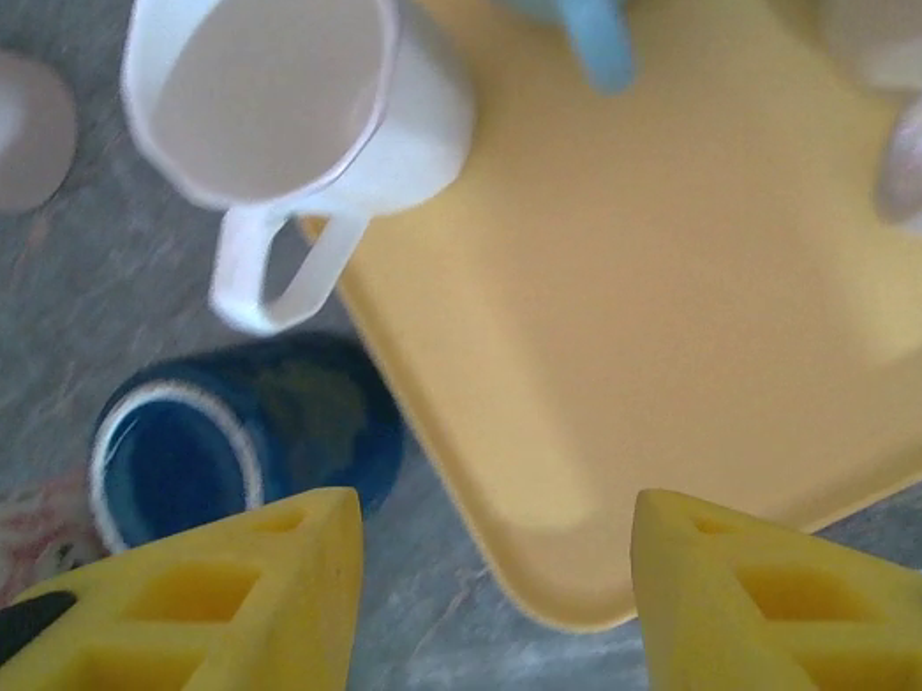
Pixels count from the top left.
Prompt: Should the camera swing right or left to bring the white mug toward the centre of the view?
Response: left

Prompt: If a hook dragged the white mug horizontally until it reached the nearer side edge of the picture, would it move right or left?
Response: left

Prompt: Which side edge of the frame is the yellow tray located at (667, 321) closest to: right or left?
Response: right

